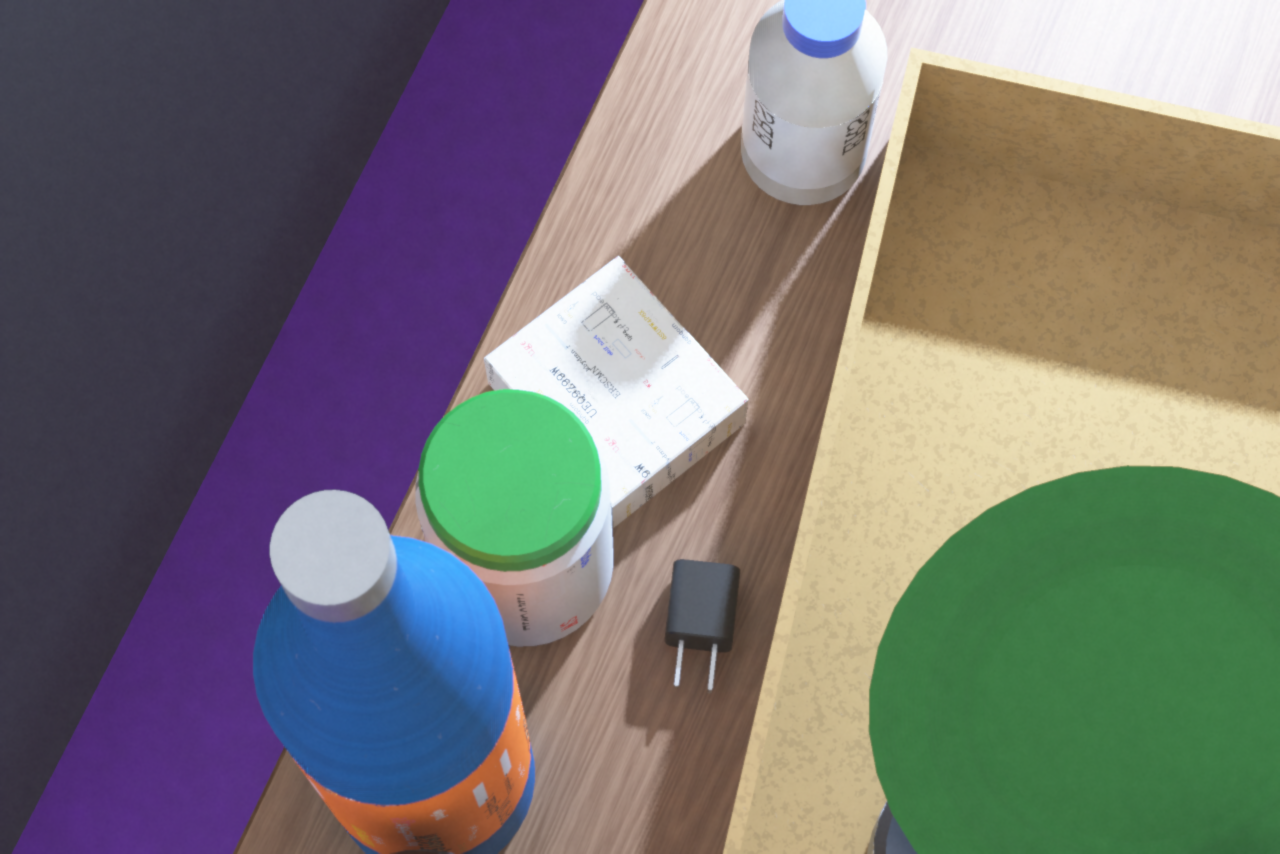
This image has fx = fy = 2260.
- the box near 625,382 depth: 873 millimeters
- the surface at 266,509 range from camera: 1685 millimeters
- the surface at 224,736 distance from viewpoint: 1628 millimeters
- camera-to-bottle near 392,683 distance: 630 millimeters
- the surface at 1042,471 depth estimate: 888 millimeters
